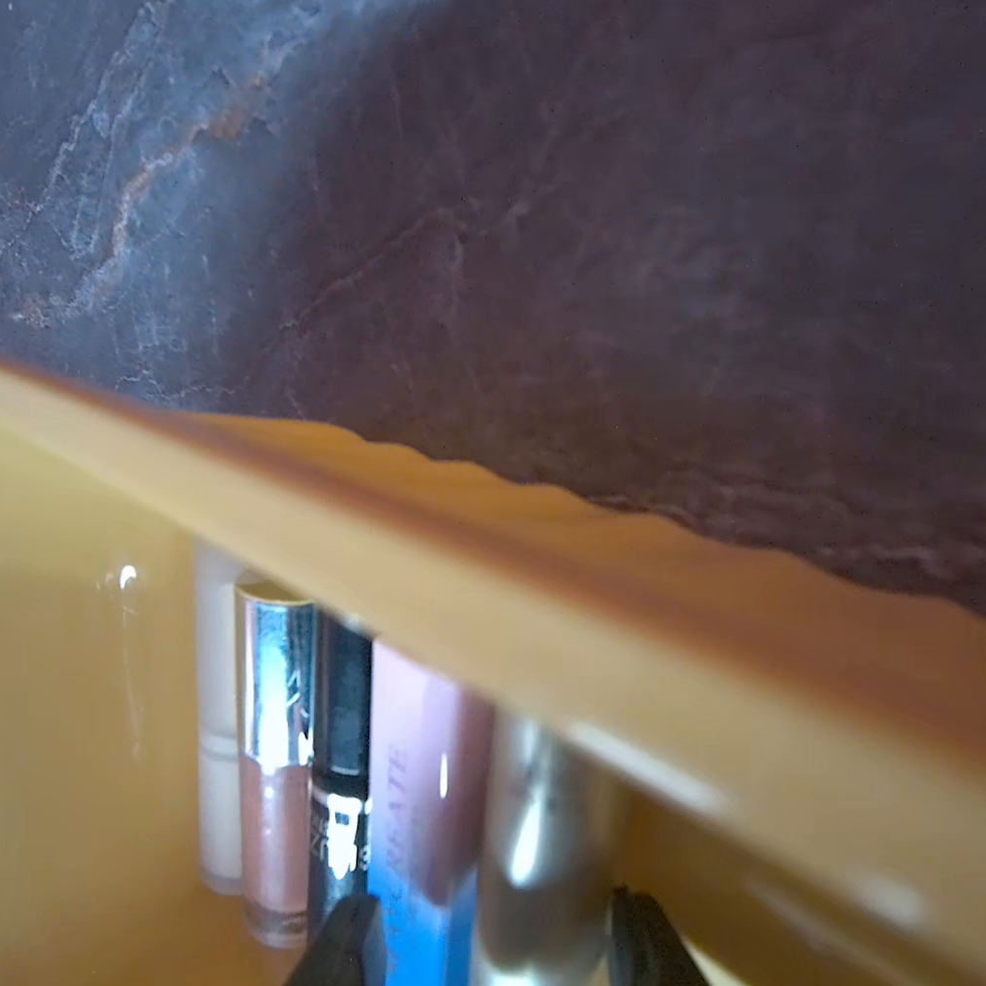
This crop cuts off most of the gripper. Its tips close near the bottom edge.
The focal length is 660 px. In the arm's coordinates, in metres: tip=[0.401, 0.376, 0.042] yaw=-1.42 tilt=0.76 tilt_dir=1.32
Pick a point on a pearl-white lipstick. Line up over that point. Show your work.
Pearl-white lipstick: at (530, 903)
Where the gripper would land: (494, 934)
Offset right in the image ≈ 0.006 m
Offset up in the image ≈ 0.007 m
Image right, in the arm's axes = (cos(yaw), sin(yaw)) = (cos(-1.42), sin(-1.42)) = (0.150, -0.989)
Image up, in the arm's axes = (-sin(yaw), cos(yaw)) = (0.989, 0.150)
Move = offset right × image right + offset up × image up = 0.006 × (0.150, -0.989) + 0.007 × (0.989, 0.150) = (0.008, -0.005) m
Target = tip + move = (0.401, 0.376) + (0.008, -0.005) = (0.409, 0.371) m
Length of the move = √(0.008² + (-0.005)²) = 0.009 m
Already lined up (within 0.02 m)? 0.009 < 0.02, so yes
